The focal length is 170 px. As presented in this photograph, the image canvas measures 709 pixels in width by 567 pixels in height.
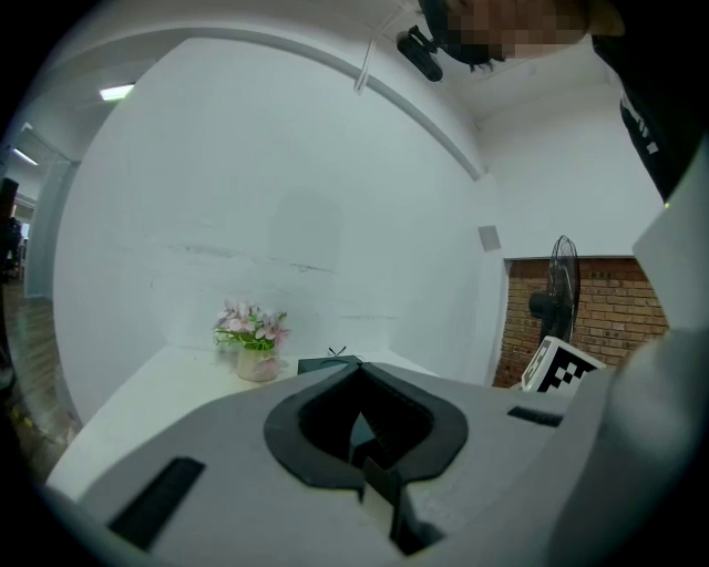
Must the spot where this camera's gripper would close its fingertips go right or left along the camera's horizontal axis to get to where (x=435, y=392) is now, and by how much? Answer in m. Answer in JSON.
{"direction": "right", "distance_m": 0.027}

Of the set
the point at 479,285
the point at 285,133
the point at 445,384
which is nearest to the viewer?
the point at 445,384

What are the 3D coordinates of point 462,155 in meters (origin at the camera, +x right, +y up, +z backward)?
(0.861, 1.012, -1.016)

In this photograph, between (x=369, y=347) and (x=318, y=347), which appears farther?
(x=369, y=347)

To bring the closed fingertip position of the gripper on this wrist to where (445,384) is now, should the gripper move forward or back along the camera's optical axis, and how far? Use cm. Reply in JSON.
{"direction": "back", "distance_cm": 4.5}

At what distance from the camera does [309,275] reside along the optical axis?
533mm

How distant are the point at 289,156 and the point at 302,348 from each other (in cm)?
66.2

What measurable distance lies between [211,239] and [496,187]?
2047 mm

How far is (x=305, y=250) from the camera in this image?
52.4 centimetres

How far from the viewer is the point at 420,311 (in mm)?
810

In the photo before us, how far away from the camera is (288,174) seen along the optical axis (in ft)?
1.588

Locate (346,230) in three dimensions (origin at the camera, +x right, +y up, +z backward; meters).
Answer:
(-0.033, 0.185, -0.595)

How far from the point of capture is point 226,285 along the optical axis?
412 mm

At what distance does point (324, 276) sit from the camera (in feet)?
1.829

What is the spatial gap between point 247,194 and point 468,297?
1389 millimetres

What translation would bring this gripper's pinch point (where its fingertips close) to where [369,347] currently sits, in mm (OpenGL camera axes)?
(50, -216, -545)

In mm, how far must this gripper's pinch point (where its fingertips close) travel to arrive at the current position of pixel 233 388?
379

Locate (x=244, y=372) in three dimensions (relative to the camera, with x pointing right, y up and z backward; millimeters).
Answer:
(-265, -219, -328)

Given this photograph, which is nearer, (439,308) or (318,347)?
(318,347)

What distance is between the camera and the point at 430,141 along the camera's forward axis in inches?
35.00

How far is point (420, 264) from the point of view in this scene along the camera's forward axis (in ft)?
2.624

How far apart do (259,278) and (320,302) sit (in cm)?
20.9

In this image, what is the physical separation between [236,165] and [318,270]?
44.2cm

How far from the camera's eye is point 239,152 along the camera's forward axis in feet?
1.304

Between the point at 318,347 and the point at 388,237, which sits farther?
the point at 388,237

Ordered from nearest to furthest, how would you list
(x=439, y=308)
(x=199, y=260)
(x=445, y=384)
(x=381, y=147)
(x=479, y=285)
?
(x=445, y=384), (x=199, y=260), (x=381, y=147), (x=439, y=308), (x=479, y=285)

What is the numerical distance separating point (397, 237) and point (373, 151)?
0.422 m
